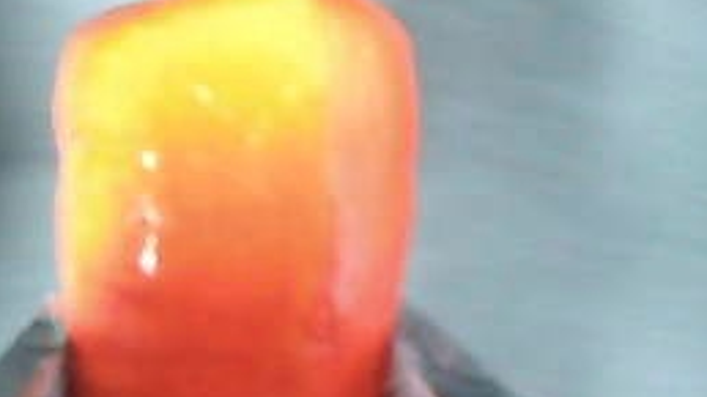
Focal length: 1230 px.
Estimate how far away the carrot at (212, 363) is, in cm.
11.2
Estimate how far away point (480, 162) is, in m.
0.19
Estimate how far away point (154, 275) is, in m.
0.11
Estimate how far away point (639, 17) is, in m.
0.19
